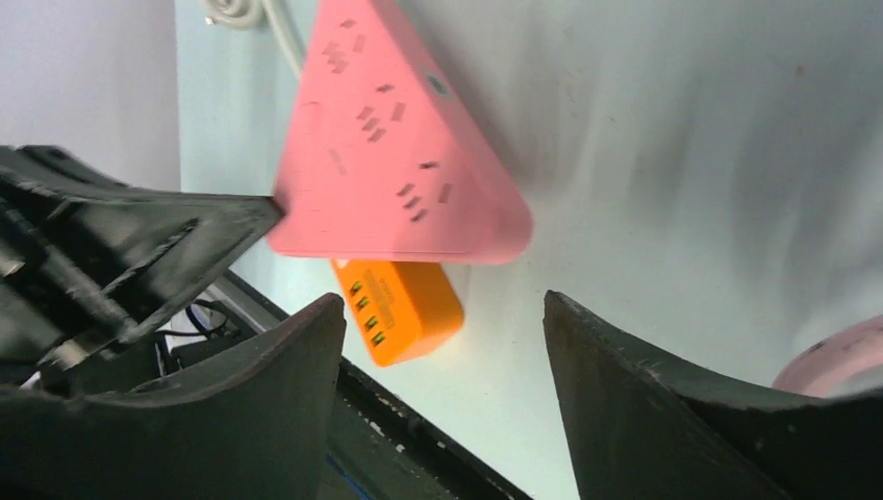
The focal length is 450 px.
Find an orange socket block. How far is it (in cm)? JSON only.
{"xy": [400, 296], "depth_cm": 22.2}
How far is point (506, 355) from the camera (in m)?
0.217
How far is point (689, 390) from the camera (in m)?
0.072
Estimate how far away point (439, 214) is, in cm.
16.8
